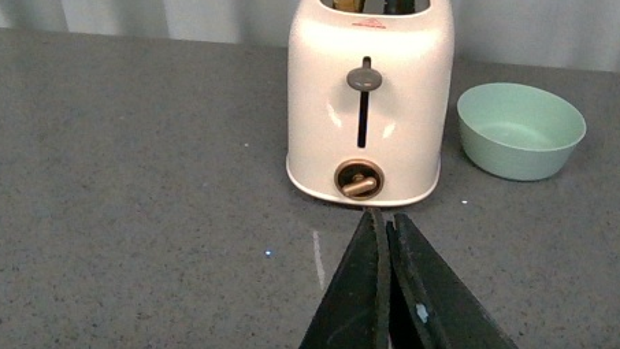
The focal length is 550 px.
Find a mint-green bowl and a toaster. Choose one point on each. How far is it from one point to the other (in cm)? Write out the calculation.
Mint-green bowl: at (522, 132), depth ≈ 57.5 cm
Toaster: at (370, 70), depth ≈ 37.0 cm
Offset in the image plane ≈ 18.1 cm
Depth offset = 57.5 - 37.0 = 20.5 cm
Distance = √(offset in the image plane² + depth offset²) = √(18.1² + 20.5²) = 27.3 cm
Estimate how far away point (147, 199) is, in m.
0.473
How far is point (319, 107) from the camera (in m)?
0.408
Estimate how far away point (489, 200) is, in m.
0.481
